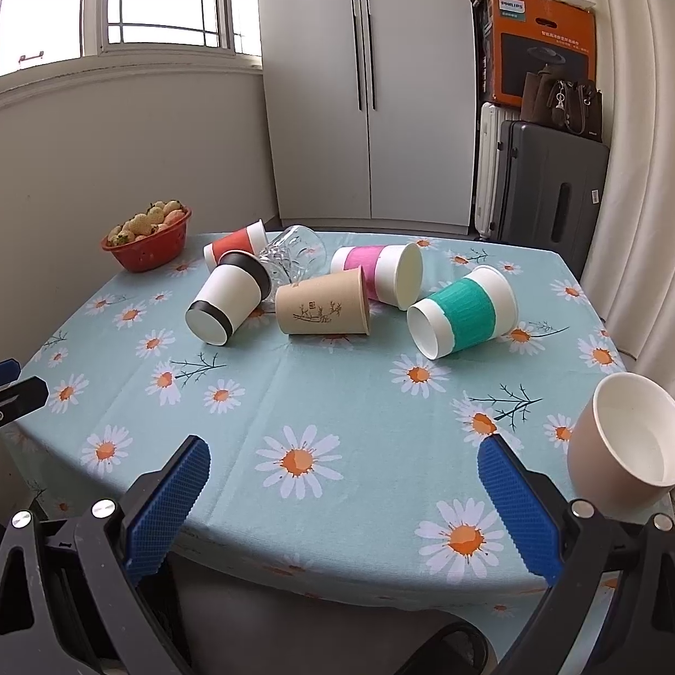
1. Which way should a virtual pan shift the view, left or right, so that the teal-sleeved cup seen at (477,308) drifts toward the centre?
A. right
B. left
A. right
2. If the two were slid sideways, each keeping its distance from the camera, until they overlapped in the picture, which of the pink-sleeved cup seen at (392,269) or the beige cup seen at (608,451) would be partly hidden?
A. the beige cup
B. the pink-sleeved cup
B. the pink-sleeved cup
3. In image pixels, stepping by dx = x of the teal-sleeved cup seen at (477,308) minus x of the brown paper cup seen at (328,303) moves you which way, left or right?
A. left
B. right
B. right
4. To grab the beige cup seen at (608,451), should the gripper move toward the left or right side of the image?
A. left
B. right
B. right
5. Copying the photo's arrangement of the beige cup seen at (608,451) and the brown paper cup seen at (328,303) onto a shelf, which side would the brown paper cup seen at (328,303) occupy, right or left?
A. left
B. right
A. left
